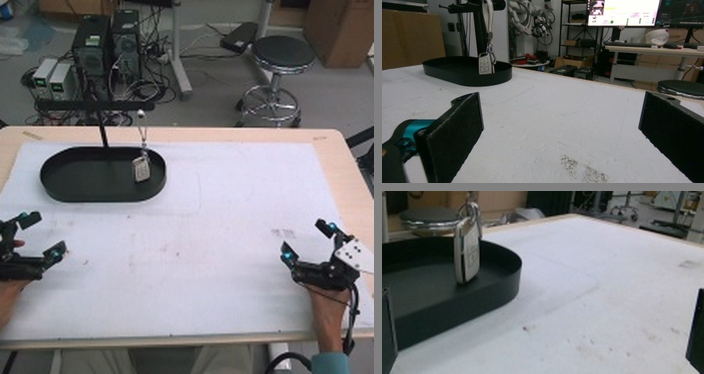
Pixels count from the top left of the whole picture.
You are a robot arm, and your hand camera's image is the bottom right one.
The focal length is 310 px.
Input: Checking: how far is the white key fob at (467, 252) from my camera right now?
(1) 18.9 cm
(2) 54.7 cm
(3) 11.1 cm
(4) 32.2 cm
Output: 4
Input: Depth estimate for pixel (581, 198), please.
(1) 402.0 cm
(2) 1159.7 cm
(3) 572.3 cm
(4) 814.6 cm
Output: 1
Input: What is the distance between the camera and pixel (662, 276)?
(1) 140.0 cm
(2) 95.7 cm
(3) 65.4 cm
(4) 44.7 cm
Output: 4
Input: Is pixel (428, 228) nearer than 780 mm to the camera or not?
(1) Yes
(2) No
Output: 2
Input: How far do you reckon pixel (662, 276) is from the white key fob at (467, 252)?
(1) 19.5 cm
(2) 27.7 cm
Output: 2
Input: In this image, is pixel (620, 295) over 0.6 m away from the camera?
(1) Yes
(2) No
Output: 2
